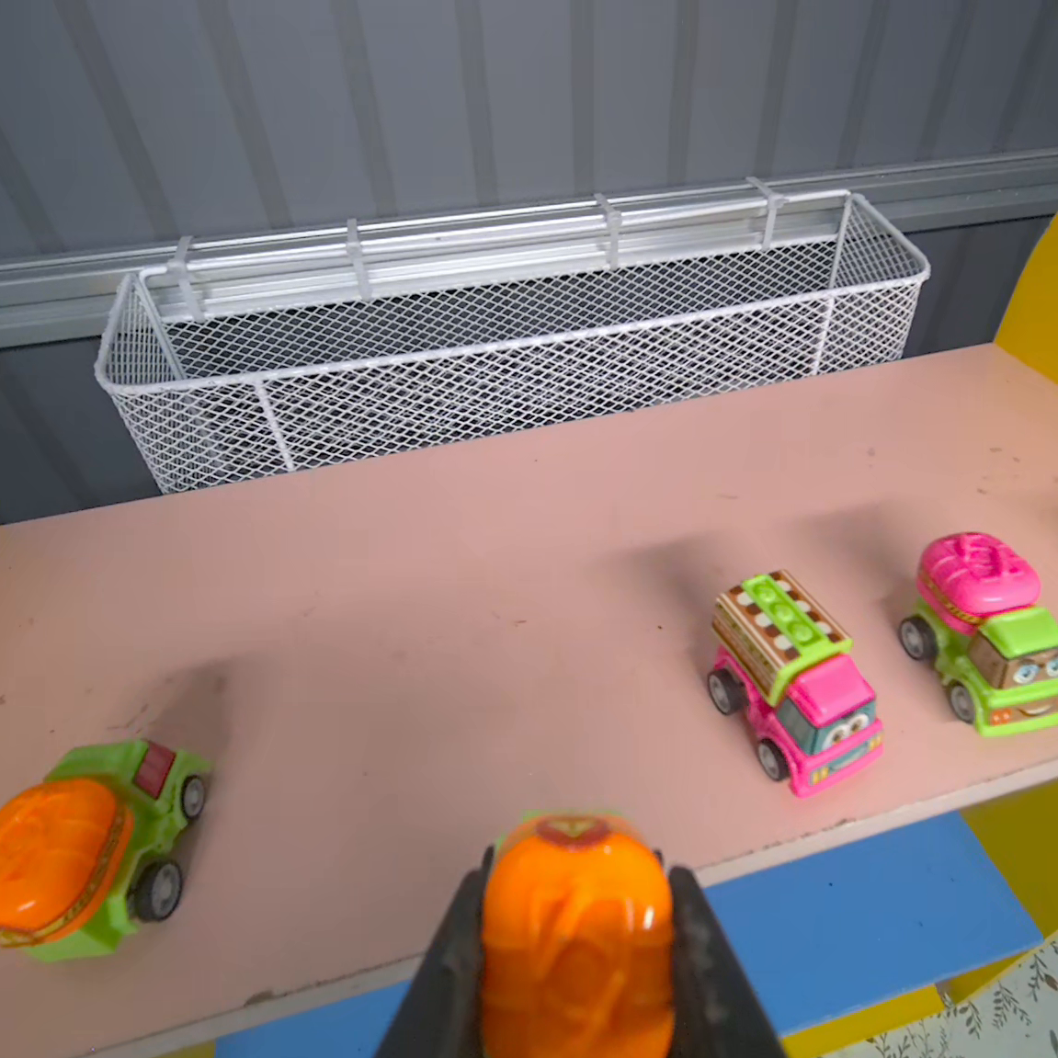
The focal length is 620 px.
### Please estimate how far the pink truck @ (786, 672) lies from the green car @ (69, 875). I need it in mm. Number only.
167

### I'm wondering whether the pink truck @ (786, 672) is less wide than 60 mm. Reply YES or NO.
YES

